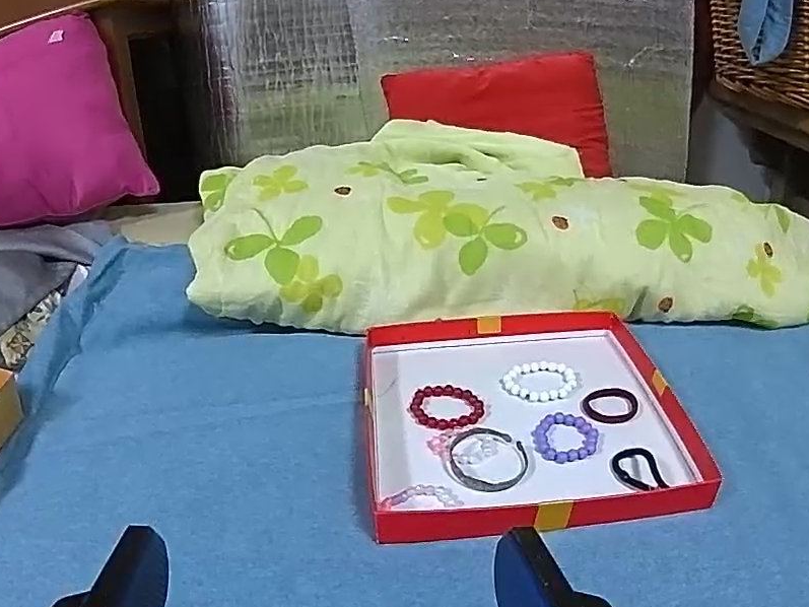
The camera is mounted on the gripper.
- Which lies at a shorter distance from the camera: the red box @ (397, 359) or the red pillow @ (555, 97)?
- The red box.
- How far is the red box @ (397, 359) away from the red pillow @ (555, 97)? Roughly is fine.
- 0.72 metres.
